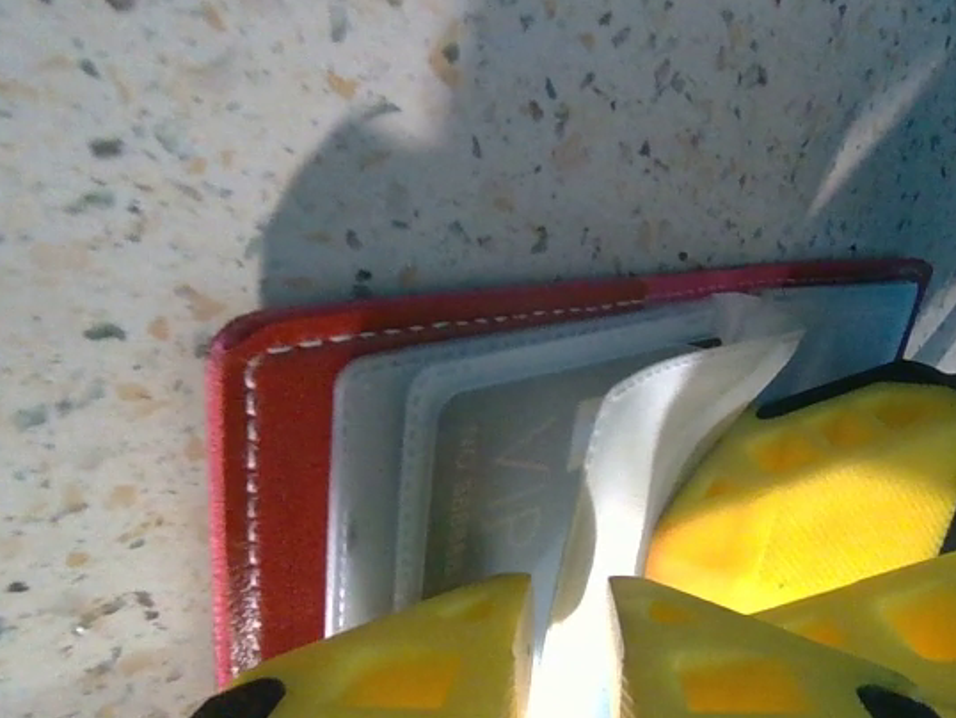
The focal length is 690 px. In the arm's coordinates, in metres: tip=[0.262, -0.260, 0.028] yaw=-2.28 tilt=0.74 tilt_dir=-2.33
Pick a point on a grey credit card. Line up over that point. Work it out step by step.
Grey credit card: pixel (498, 475)
Where the gripper would land: (533, 580)
Gap right in the image ~ -0.003 m
Gap up in the image ~ 0.019 m
Image right, in the arm's axes = (cos(yaw), sin(yaw)) = (cos(-2.28), sin(-2.28)) = (-0.651, -0.759)
Image up, in the arm's axes = (-sin(yaw), cos(yaw)) = (0.759, -0.651)
Move = gap right * image right + gap up * image up = -0.003 * (-0.651, -0.759) + 0.019 * (0.759, -0.651) = (0.016, -0.010) m
New position = tip + move = (0.262, -0.260) + (0.016, -0.010) = (0.278, -0.270) m
Distance to move = sqrt(0.016**2 + (-0.010)**2) = 0.019 m
Lined up to begin with (within 0.02 m)? 0.019 < 0.02, so yes
